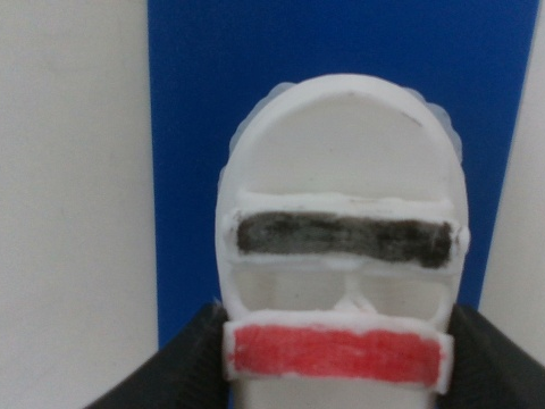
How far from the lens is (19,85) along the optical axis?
14.1 centimetres

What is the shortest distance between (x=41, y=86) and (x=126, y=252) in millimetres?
51

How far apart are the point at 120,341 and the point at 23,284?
3.4 centimetres

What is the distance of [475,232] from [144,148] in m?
0.098

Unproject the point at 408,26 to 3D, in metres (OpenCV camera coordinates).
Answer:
(0.035, -0.046, 0.132)

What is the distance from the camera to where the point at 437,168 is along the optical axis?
0.336 ft

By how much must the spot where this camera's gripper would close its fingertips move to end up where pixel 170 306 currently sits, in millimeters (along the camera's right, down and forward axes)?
(-46, 0, 44)

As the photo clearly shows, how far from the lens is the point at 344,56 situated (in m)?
0.135

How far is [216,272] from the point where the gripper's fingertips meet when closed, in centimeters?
5.0

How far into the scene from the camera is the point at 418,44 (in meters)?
0.133

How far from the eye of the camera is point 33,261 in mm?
158

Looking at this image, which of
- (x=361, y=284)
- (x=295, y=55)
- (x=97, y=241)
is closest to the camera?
(x=361, y=284)

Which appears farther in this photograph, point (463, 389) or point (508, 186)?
point (508, 186)

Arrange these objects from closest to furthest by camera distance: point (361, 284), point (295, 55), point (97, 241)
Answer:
point (361, 284) < point (295, 55) < point (97, 241)

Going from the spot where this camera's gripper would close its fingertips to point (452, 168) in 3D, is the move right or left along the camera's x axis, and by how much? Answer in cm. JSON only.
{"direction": "right", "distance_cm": 3.6}

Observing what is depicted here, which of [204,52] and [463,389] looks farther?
[204,52]

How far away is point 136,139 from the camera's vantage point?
14.5 centimetres

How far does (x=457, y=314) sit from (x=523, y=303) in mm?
61

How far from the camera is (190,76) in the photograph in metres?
0.138

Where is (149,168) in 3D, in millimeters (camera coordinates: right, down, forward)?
(-35, -10, 148)

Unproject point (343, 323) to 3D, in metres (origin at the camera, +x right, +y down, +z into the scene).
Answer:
(0.013, 0.022, 0.096)

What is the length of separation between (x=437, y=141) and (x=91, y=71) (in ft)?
0.302

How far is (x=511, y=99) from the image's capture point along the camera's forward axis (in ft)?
0.447

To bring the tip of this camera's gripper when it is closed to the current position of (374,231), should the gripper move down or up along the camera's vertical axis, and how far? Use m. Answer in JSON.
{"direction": "up", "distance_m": 0.026}

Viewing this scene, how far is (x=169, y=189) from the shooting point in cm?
14.9

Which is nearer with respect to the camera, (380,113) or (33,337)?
(380,113)

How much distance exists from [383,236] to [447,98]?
0.194 feet
